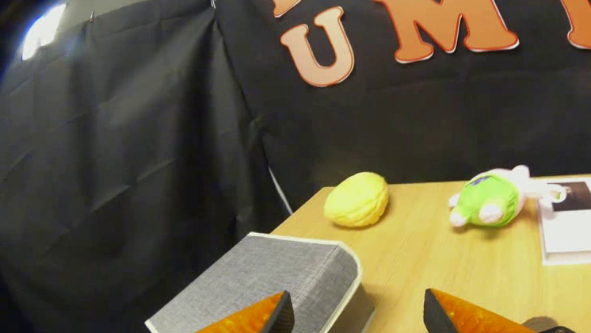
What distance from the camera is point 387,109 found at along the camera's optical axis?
730 millimetres

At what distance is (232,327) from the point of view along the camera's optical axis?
3.91 inches

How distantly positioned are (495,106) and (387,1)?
1.532ft

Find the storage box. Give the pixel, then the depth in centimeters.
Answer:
(286,282), 26.0 centimeters

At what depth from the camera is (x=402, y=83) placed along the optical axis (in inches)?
26.25

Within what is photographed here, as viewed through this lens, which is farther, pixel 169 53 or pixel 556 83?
pixel 169 53

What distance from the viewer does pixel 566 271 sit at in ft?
0.628

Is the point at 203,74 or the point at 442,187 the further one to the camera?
the point at 203,74

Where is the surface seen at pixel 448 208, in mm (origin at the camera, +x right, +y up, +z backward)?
(346, -107, -515)

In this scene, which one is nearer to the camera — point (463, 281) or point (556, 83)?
point (463, 281)

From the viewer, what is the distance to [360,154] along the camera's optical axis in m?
0.860

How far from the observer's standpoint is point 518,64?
16.50 inches

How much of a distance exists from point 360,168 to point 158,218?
2.530 feet

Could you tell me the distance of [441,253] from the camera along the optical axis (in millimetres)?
392

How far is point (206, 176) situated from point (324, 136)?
49.3 cm

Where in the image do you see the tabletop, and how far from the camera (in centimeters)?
(556,296), 17.0 centimeters

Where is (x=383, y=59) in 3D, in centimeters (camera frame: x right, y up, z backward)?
(23.7, 36.5, -67.2)

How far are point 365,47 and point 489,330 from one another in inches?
31.80

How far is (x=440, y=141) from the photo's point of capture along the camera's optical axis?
65.5cm
